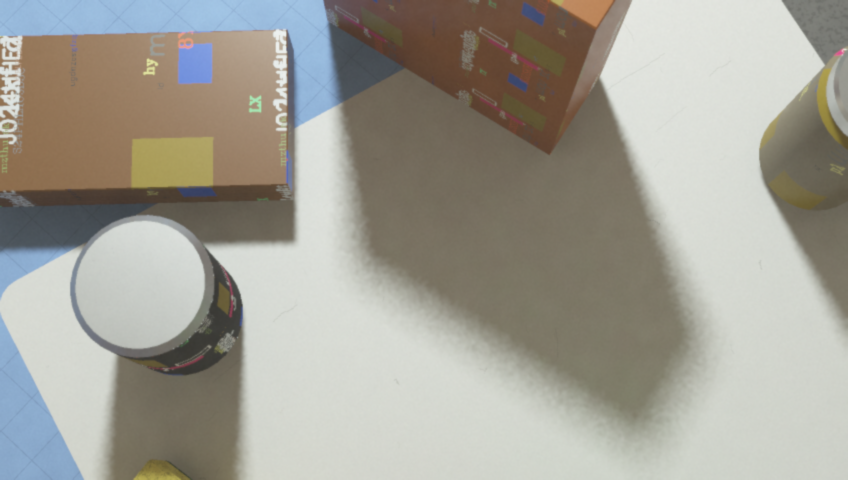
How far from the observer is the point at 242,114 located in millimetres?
712

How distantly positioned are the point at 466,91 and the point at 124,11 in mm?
225

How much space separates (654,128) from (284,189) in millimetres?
231

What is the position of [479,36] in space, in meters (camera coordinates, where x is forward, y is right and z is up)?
(0.632, 0.029, 0.106)

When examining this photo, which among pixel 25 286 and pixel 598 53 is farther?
pixel 25 286

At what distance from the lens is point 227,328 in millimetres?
681

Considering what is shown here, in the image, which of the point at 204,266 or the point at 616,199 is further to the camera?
the point at 616,199

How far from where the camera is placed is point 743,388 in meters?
0.717

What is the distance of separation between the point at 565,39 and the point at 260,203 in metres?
0.248

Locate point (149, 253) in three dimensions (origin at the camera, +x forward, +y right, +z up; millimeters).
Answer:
(622, -141, -7)

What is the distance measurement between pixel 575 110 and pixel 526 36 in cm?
13.8

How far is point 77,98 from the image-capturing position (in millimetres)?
714

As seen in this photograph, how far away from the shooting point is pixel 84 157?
2.319 ft

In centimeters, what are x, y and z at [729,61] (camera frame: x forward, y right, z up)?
(75.8, 19.1, 11.2)

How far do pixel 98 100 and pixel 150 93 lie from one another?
0.101ft

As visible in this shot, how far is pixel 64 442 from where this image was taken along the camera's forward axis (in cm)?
71.1

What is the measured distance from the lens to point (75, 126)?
711 millimetres

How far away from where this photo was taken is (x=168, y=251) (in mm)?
622

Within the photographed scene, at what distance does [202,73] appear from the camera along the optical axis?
717mm

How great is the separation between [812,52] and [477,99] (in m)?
0.216

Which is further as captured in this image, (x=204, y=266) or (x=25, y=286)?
(x=25, y=286)
